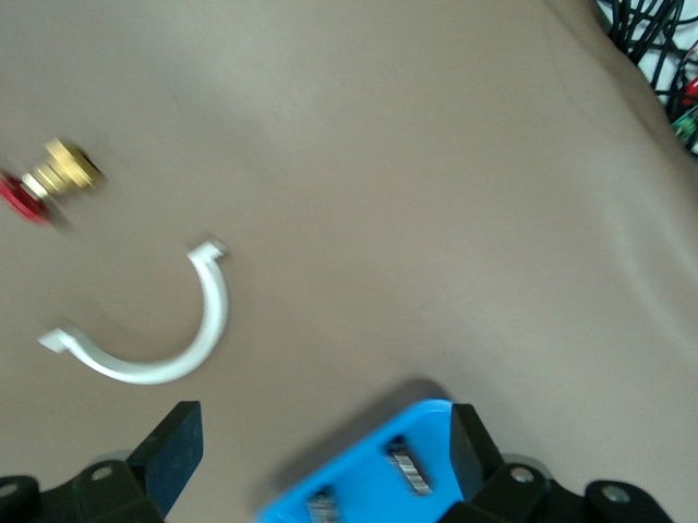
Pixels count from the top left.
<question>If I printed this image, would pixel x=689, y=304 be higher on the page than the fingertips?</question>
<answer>Yes.</answer>
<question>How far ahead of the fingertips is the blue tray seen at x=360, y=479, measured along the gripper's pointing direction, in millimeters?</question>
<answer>In the gripper's forward direction, the gap from the tips to the blue tray seen at x=360, y=479 measures 291 millimetres.</answer>
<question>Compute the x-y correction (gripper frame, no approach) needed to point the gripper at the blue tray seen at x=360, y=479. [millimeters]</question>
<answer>The in-plane displacement from the gripper axis to the blue tray seen at x=360, y=479 amounts to 19 millimetres right and 204 millimetres down.</answer>
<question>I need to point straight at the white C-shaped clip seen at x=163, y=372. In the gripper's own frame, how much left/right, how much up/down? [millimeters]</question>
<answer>The alignment correction needed for the white C-shaped clip seen at x=163, y=372 in the end effector's frame is 179 millimetres left and 66 millimetres down.</answer>
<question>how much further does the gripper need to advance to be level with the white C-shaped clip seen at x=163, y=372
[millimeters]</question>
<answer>The axial distance from the jaws to the white C-shaped clip seen at x=163, y=372 is 250 millimetres.</answer>
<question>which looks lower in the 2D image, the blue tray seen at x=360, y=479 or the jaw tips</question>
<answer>In the 2D image, the blue tray seen at x=360, y=479 appears lower than the jaw tips.</answer>
